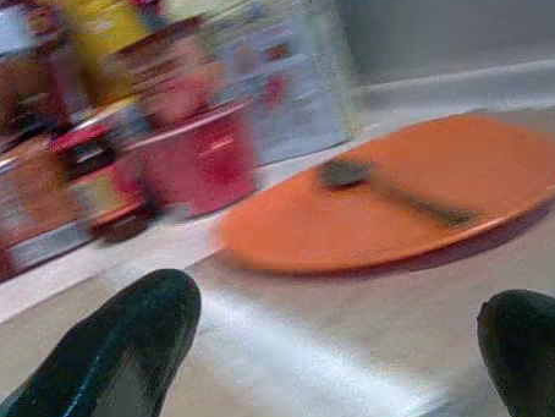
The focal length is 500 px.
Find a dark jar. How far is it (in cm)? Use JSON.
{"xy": [103, 182], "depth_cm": 44.3}
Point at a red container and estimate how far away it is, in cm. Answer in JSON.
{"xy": [198, 165], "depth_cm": 42.8}
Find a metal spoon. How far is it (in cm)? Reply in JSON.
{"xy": [339, 174], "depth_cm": 39.0}
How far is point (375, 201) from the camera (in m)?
0.327
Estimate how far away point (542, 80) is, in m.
0.424
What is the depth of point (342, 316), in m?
0.220
